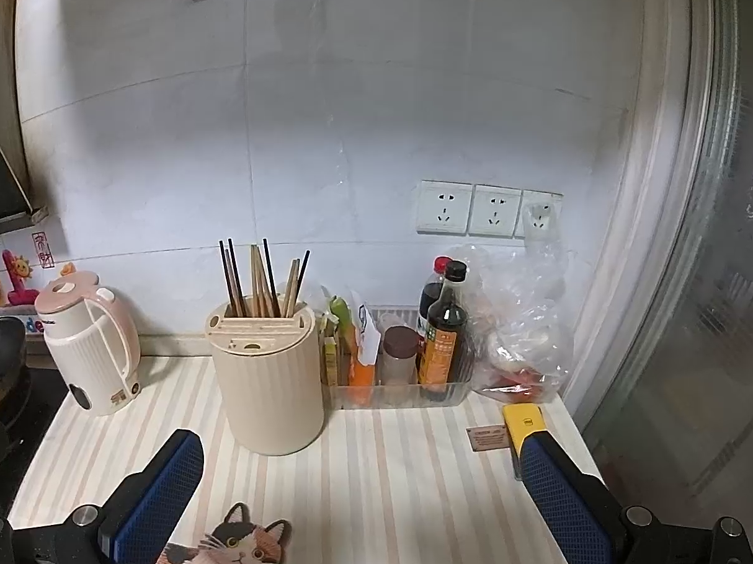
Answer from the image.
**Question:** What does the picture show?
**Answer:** A gripper reaches over a striped kitchen counter with a pitcher, a chopstick holder, a tray of bottles and packets, and wall sockets behind.

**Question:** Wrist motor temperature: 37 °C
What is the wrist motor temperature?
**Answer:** The wrist motor temperature is 37 °C.

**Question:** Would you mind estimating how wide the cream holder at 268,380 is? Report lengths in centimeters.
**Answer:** 14.1 cm.

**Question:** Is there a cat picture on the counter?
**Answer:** Yes, there is a cat picture at the front of the counter.

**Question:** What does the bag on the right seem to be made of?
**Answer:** It seems to be made of clear plastic.

